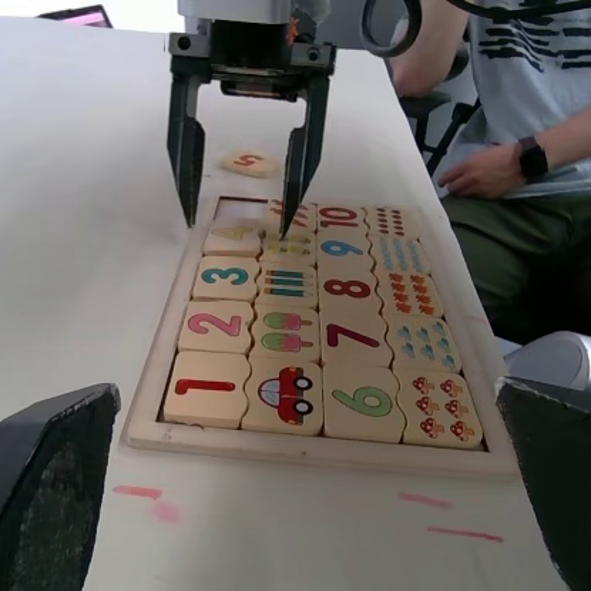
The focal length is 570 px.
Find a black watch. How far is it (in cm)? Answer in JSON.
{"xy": [533, 160], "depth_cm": 87.7}
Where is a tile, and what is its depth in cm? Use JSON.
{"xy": [362, 412], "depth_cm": 20.1}
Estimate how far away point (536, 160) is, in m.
0.876
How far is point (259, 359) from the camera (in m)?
0.220
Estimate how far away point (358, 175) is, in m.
0.385
